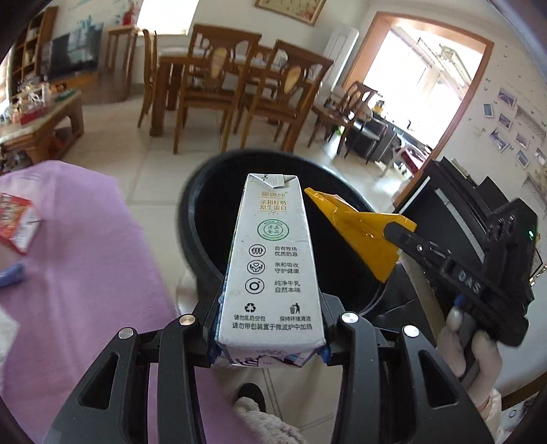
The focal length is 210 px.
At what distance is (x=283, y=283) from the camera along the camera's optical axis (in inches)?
3.16

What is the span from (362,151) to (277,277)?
3.255m

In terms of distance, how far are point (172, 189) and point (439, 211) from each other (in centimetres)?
216.1

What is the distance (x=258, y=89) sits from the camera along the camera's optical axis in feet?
4.212

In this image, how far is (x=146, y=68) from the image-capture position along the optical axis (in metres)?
1.216

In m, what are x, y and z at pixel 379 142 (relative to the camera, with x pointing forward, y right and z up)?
(2.656, 1.653, 1.283)

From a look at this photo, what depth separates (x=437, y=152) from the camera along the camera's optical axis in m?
1.613

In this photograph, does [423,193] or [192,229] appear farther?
[423,193]

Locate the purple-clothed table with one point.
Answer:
[85, 273]

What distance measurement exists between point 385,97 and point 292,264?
4416 mm

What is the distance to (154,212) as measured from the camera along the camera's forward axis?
3.502 ft

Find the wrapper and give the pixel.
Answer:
[362,230]

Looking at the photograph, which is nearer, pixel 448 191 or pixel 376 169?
pixel 448 191

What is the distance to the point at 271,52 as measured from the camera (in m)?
1.049

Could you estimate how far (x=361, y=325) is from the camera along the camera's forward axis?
6.6cm

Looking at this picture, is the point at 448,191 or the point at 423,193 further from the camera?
the point at 423,193

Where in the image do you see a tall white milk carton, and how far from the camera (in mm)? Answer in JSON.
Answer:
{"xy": [272, 260], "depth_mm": 89}

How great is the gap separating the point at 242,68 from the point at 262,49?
192.9cm

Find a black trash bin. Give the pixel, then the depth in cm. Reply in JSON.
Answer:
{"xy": [195, 218], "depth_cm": 17.4}

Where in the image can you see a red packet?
[17,222]

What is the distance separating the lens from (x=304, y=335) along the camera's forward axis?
0.210 ft

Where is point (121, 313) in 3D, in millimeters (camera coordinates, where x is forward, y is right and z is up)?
(102, -93, -53)
